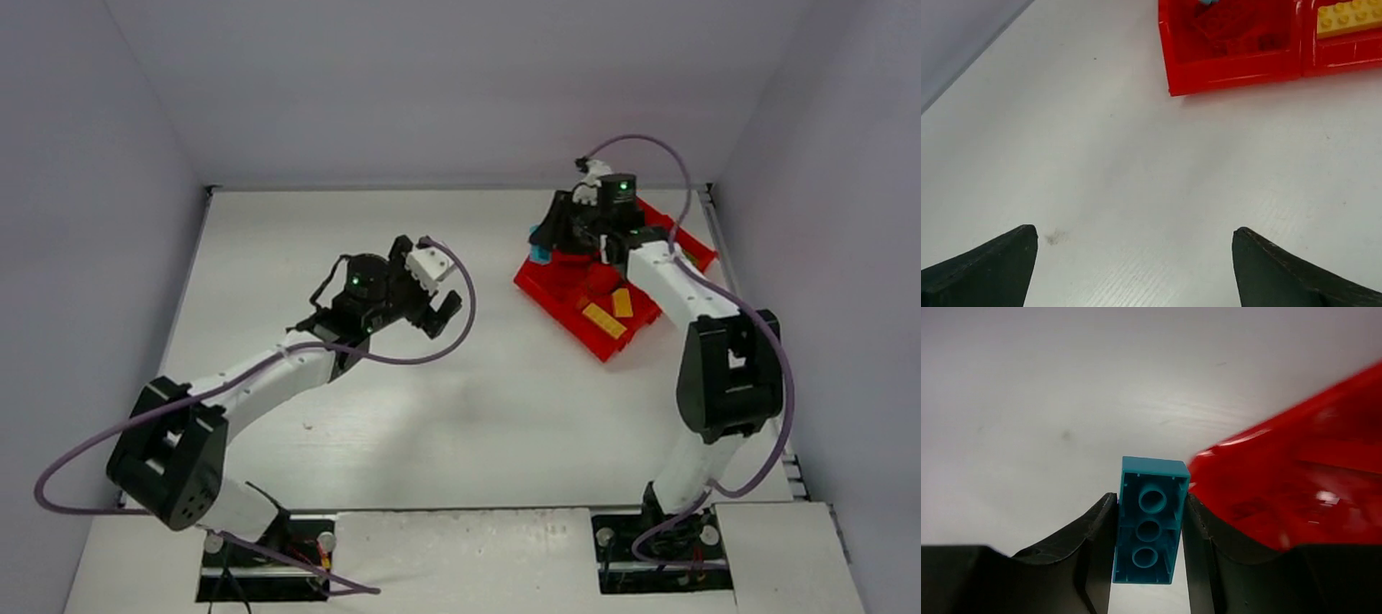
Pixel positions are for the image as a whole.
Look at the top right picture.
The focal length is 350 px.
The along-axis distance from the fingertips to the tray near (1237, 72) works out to 21 centimetres.
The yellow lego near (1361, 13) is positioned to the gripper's right.
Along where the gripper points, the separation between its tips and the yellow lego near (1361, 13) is 27 centimetres.
